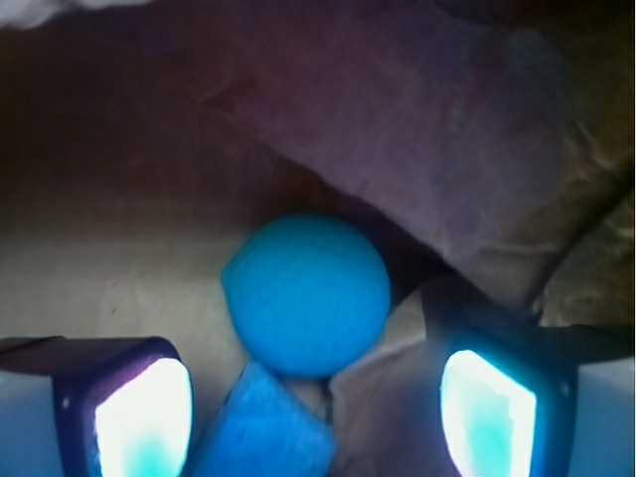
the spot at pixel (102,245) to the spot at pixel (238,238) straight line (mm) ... 49
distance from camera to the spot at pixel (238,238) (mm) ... 118
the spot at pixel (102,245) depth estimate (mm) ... 115
